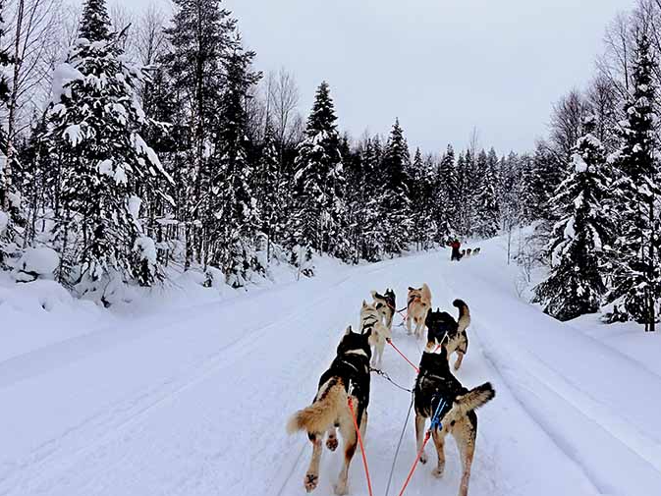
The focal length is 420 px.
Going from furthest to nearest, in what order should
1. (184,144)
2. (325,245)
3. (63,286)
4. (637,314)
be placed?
(325,245) > (184,144) > (637,314) > (63,286)

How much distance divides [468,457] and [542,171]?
47954 millimetres

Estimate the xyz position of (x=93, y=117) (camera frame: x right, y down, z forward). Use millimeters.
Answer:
(-6277, -3495, 11702)

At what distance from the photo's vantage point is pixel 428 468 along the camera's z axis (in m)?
4.29

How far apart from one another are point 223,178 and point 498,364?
19.1m

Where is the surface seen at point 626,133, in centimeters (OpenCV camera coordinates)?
(1133, -440, 1541)

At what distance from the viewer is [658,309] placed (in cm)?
1445

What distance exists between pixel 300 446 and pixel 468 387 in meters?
3.46

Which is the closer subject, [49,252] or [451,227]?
[49,252]

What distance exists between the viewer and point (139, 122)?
12575 millimetres

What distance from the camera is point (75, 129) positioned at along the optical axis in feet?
36.6

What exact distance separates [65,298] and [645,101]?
797 inches

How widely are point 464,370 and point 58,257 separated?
1071 cm

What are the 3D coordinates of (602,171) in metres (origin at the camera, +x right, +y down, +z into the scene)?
(12.22, -3.44, 18.16)

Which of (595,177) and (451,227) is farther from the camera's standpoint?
(451,227)

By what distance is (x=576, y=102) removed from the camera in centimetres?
2691

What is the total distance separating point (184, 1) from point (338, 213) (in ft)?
62.7

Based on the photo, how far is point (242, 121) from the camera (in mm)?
23936

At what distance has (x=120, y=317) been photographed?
12.0 m

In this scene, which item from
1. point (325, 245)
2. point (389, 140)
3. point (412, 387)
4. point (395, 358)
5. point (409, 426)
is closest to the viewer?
point (409, 426)

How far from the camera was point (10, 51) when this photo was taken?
12.9 metres

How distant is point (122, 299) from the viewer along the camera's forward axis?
12.8 meters

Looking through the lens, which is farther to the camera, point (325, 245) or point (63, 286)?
point (325, 245)
